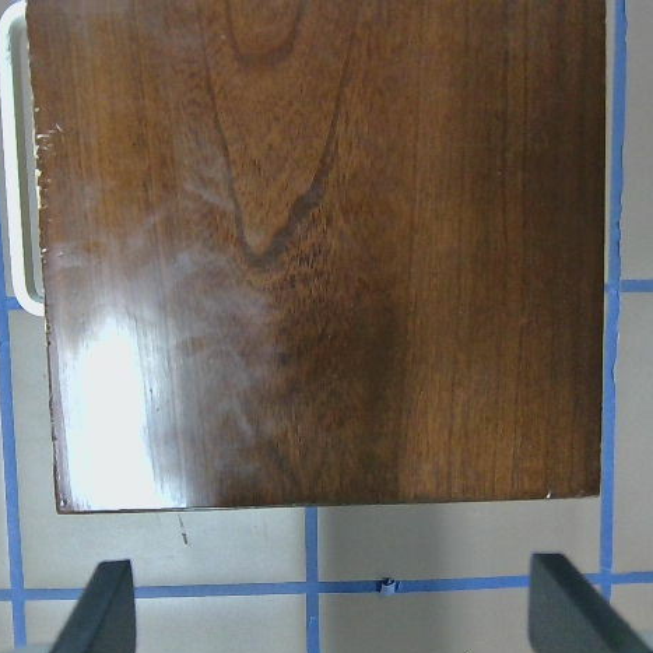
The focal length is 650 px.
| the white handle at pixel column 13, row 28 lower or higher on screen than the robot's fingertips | Higher |
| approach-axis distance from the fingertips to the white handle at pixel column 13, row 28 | 9 inches |
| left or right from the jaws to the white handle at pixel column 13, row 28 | Left |
